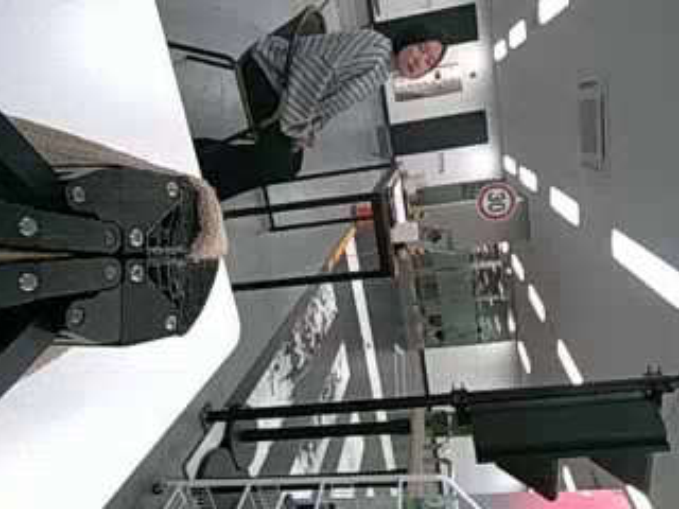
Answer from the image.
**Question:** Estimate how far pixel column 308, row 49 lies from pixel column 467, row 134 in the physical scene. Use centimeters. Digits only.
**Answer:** 755.8

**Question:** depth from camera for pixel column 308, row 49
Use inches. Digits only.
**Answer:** 72.8

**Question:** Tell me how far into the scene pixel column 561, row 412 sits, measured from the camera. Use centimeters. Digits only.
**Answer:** 175.5

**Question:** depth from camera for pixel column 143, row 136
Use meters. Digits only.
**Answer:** 0.610

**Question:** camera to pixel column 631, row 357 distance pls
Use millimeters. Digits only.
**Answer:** 4138

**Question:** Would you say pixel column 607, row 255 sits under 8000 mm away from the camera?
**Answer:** yes

